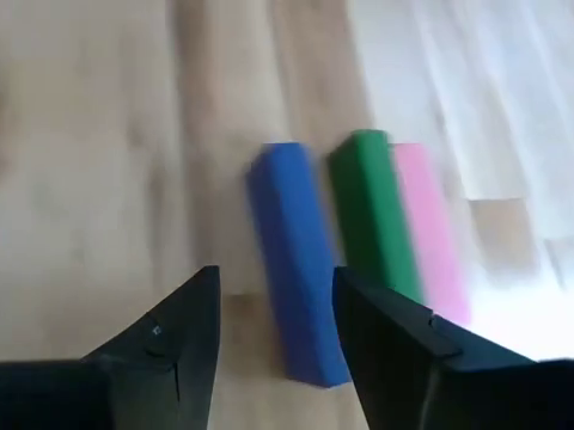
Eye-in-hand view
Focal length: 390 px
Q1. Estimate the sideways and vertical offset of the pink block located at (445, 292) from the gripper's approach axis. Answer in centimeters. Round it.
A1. right by 6 centimetres, down by 2 centimetres

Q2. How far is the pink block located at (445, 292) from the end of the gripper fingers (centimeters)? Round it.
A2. ~7 centimetres

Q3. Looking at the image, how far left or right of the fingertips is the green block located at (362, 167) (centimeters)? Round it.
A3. right by 3 centimetres

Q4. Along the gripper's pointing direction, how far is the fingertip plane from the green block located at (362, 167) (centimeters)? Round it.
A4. ~4 centimetres

